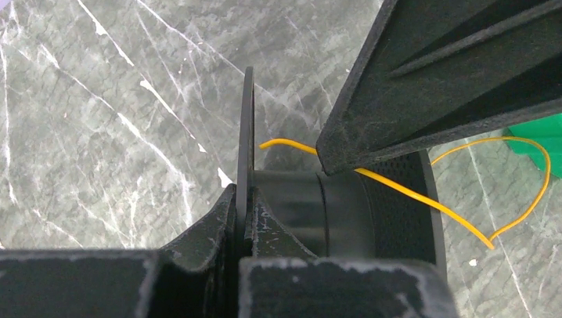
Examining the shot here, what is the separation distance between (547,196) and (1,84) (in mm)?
524

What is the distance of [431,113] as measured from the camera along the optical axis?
0.332ft

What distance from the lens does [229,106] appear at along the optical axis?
0.313 metres

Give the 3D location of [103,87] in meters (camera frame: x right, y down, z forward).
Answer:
(-0.174, -0.070, 0.319)

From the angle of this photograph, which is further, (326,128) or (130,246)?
(130,246)

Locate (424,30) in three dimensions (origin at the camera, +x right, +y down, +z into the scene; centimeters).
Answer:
(4.0, -3.6, 9.6)

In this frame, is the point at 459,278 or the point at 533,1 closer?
the point at 533,1

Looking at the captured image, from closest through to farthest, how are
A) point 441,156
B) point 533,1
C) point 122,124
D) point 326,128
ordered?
1. point 533,1
2. point 326,128
3. point 441,156
4. point 122,124

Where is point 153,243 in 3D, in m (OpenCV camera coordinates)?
(-0.123, 0.080, 0.317)

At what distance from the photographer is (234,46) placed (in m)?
0.312

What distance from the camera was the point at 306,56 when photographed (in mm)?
309

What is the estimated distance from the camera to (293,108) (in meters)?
0.310

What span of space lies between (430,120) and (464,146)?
9.09 inches

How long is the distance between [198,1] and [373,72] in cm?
26.6

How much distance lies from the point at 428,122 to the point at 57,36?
0.364m

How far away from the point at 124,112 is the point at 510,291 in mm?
383

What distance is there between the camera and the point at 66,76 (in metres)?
0.321

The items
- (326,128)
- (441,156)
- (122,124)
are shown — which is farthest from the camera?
(122,124)

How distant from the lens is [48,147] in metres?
0.323

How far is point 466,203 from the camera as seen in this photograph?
302 mm

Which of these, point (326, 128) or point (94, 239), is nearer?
point (326, 128)

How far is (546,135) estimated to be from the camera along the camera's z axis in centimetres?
25.3

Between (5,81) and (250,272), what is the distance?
0.413 m
